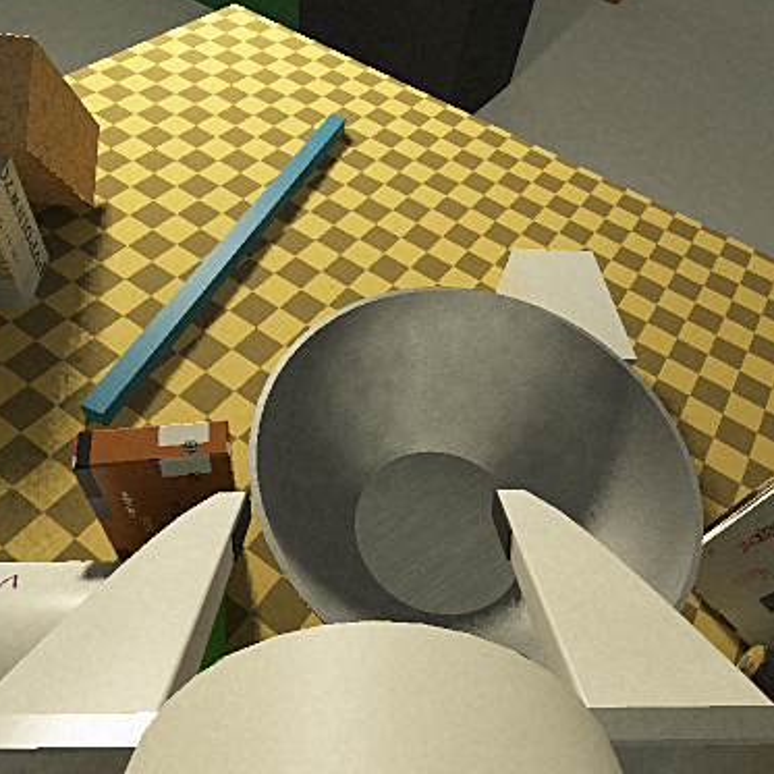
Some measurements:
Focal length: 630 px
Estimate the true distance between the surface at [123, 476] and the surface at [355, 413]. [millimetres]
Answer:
approximately 90 mm
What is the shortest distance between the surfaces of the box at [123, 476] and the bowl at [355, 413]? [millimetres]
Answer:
approximately 5 mm
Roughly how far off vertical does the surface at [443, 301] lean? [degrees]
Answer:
approximately 12°
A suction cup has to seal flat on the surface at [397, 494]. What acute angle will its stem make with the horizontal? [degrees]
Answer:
approximately 90°
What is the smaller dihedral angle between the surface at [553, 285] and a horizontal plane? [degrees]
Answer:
approximately 0°
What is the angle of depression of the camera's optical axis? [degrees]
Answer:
approximately 53°
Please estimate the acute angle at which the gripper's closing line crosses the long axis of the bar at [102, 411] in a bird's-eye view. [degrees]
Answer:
approximately 68°
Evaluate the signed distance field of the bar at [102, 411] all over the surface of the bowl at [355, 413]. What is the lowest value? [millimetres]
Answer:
approximately 82 mm
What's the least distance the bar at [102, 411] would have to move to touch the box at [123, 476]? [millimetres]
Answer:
approximately 48 mm
